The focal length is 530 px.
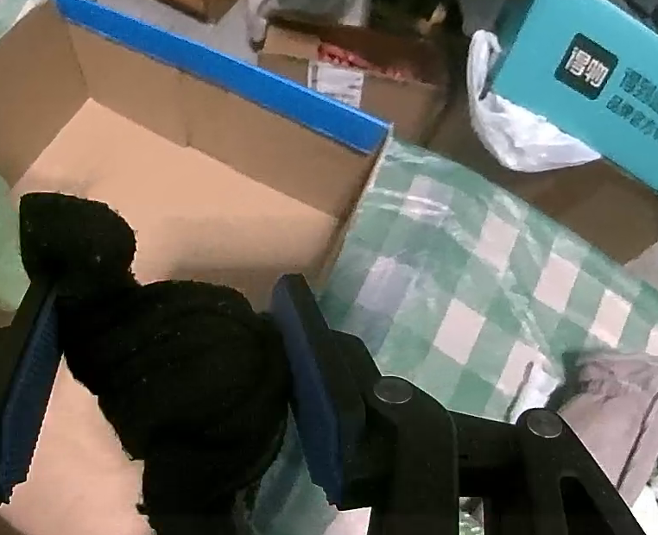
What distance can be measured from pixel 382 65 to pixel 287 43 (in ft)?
0.478

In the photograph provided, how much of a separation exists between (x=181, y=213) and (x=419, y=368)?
7.25 inches

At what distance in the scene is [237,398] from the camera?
0.322 ft

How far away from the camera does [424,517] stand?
0.063m

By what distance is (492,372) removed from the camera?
34.3cm

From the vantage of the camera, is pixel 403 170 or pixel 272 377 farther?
pixel 403 170

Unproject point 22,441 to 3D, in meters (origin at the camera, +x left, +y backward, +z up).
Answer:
(0.046, -0.072, -0.030)

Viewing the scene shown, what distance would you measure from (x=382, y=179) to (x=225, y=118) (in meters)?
0.118

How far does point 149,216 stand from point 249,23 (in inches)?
20.44

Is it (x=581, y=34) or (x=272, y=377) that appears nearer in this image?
(x=272, y=377)

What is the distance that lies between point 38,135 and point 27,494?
244 millimetres

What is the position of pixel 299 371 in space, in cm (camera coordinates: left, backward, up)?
(0.5, -10.2, -2.0)

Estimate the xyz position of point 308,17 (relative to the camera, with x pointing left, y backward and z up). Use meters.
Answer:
(0.018, -0.743, 0.372)

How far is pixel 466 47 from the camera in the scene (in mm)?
718

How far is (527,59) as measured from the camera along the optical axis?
0.451 meters

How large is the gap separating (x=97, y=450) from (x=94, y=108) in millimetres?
247

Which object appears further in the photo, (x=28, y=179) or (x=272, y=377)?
(x=28, y=179)

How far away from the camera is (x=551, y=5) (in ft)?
1.333

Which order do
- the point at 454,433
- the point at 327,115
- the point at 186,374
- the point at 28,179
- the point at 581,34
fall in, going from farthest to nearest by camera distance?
the point at 581,34, the point at 28,179, the point at 327,115, the point at 186,374, the point at 454,433

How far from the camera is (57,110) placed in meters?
0.329

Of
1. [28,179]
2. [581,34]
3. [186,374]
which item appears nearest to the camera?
[186,374]

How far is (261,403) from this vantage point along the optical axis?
0.100 meters

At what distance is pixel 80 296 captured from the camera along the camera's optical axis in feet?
0.334
